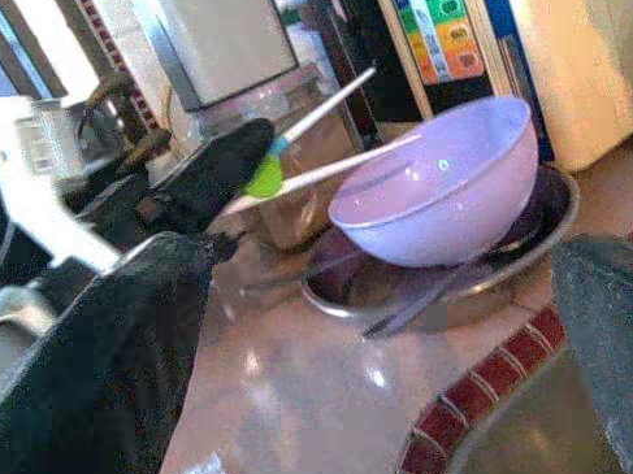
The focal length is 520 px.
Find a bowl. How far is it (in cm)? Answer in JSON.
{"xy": [430, 203], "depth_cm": 27.8}
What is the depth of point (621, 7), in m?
0.342
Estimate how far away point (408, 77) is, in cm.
42.2
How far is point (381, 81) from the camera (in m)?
0.463
